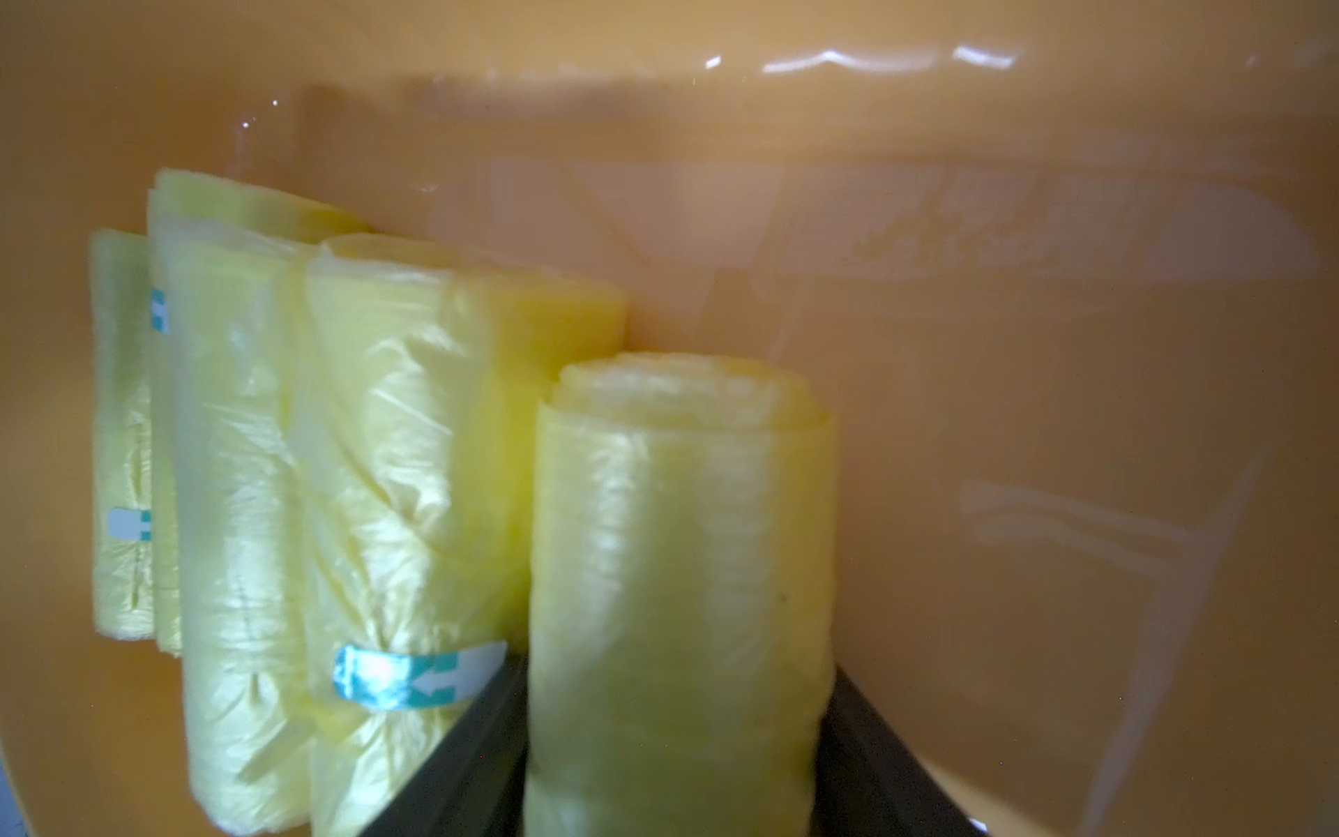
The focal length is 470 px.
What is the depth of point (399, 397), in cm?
7.6
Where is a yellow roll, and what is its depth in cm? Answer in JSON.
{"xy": [625, 536], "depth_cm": 6.2}
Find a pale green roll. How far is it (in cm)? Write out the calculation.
Location: (118, 251)
Opposite edges: (120, 232), (123, 639)
Apparent size = sqrt((123 - 120)^2 + (639 - 232)^2) = 407 px
Real size ≈ 12.9 cm
Distance from the camera = focal length * real size / apparent size = 470 * 12.9 / 407 = 14.9 cm
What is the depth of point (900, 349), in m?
0.09
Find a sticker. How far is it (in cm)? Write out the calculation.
Location: (383, 681)
Opposite edges: (333, 679), (493, 674)
Apparent size = sqrt((493 - 333)^2 + (679 - 674)^2) = 160 px
Real size ≈ 2.8 cm
Distance from the camera = focal length * real size / apparent size = 470 * 2.8 / 160 = 8.2 cm
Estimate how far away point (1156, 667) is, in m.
0.08
